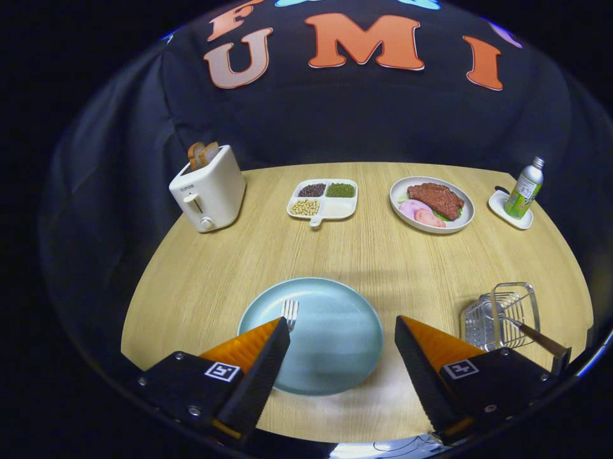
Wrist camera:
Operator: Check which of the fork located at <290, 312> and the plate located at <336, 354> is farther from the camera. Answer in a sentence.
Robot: The fork sits farther back.
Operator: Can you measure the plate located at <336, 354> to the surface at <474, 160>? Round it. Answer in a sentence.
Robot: I get 86 centimetres.
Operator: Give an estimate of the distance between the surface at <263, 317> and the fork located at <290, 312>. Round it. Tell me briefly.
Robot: Best guess: 4 centimetres.
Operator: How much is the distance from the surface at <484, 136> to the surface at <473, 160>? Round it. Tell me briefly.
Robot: About 13 centimetres apart.
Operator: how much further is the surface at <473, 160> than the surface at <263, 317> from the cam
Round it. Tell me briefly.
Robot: 28 centimetres, approximately.
